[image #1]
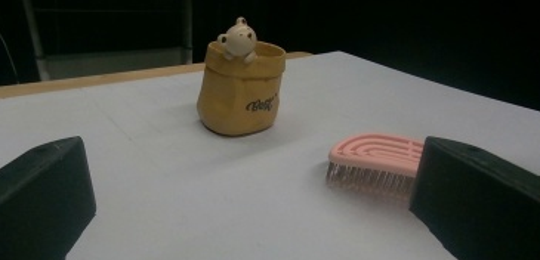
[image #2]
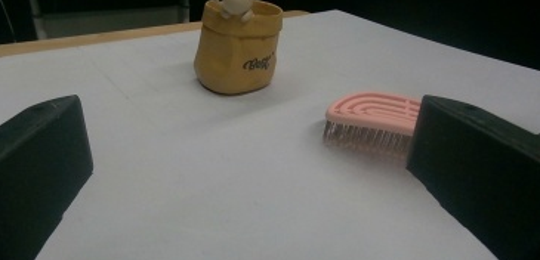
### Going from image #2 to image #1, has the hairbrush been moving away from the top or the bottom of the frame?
the top

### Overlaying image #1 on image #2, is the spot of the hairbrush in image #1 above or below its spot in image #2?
below

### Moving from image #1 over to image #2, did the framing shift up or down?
down

